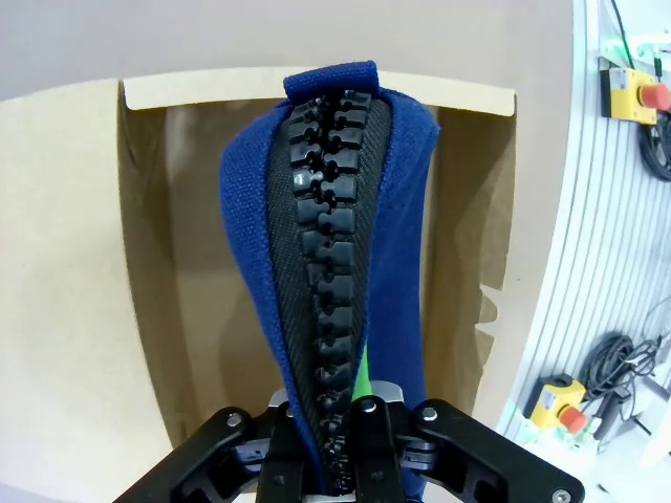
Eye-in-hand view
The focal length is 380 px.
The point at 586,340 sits 54 cm from the camera.
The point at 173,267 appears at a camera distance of 23 cm.
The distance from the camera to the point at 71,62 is 18 cm.
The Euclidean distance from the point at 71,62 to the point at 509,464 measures 29 cm.
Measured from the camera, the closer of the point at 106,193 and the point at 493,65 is the point at 106,193.
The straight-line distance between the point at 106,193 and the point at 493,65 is 26 cm.
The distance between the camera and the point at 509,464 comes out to 8 cm.
